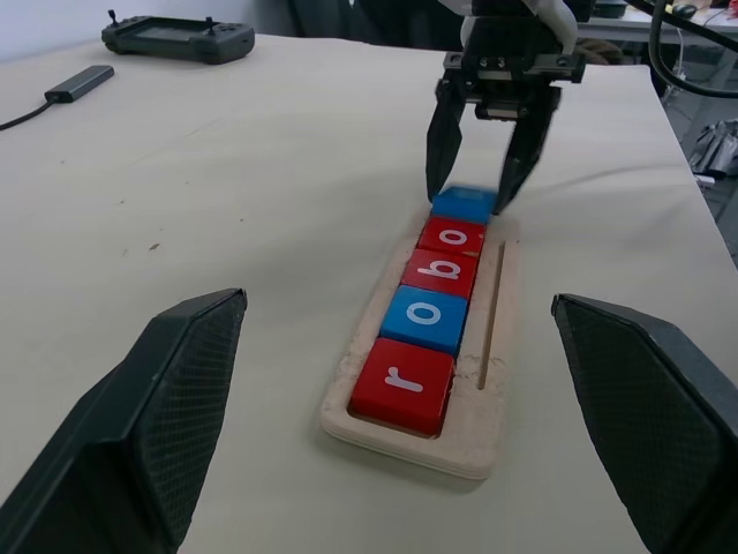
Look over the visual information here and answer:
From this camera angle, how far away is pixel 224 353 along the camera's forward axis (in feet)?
0.286

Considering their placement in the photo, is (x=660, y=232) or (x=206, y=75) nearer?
(x=660, y=232)

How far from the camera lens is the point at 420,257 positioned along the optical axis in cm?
22.5

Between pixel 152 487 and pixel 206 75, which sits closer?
pixel 152 487

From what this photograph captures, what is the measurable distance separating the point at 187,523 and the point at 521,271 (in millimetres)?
192

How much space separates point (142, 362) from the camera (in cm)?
6.5

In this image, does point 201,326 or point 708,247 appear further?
point 708,247

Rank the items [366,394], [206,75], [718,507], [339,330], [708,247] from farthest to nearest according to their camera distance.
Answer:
[206,75]
[708,247]
[339,330]
[366,394]
[718,507]

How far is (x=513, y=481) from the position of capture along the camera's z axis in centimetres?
14.3

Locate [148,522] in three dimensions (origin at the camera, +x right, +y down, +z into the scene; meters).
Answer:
(-0.030, 0.034, 0.062)

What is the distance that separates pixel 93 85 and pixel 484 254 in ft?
1.583

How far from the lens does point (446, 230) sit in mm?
245

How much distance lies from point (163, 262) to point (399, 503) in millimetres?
169

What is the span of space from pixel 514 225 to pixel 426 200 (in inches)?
2.18

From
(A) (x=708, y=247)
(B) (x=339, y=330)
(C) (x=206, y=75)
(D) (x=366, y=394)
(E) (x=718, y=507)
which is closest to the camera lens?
(E) (x=718, y=507)

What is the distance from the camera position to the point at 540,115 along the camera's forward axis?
0.253 meters

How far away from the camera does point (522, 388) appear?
0.175m

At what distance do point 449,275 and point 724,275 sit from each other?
0.491 ft

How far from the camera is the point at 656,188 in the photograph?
301mm

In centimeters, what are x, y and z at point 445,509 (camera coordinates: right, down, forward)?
(2.3, 6.9, 13.6)

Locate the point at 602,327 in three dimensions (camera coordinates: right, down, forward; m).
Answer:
(0.042, 0.009, 0.080)

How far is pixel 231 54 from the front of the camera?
584 millimetres

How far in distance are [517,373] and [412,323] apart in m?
0.046
